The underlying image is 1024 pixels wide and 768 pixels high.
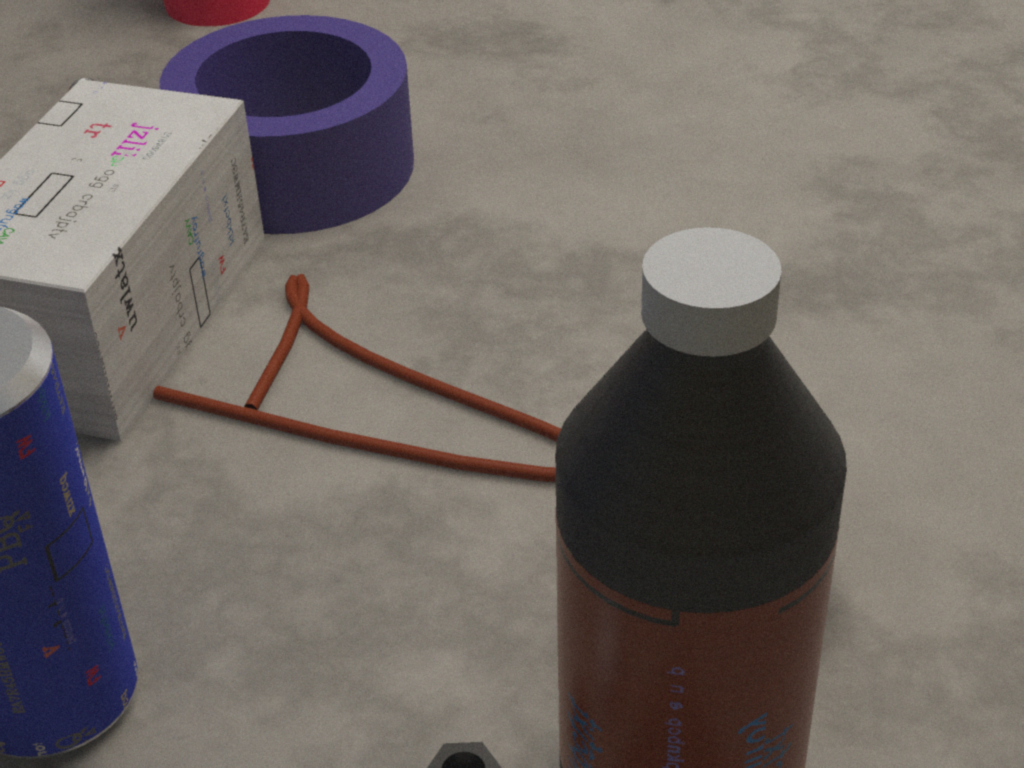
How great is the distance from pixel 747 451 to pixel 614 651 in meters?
0.066

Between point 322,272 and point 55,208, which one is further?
point 322,272

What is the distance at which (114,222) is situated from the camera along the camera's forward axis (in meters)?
0.573

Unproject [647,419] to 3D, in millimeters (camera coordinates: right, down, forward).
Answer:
(30, 8, 360)

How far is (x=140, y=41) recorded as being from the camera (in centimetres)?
82.4

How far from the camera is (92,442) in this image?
1.923ft

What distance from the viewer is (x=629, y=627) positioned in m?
0.381

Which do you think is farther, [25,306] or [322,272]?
[322,272]

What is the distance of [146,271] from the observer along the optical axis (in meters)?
0.583

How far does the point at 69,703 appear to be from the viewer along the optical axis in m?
0.463

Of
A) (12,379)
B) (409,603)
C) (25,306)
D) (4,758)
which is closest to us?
(12,379)

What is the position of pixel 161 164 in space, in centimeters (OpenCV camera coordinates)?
(-13.1, -8.2, 60.2)

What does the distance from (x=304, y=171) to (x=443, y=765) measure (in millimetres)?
293

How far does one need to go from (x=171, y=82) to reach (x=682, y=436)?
0.408 metres

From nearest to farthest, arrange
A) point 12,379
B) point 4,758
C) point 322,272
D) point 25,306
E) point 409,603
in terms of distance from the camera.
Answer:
point 12,379
point 4,758
point 409,603
point 25,306
point 322,272

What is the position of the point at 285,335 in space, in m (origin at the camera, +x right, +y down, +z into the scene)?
(-0.087, -0.019, 0.623)

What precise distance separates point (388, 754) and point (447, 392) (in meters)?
0.161

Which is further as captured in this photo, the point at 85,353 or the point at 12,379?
the point at 85,353

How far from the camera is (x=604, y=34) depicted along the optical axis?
0.816 metres

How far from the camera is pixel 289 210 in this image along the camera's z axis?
0.678m

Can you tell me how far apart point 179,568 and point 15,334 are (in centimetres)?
14.2

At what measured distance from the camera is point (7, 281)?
1.803 ft

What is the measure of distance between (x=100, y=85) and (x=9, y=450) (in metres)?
0.283
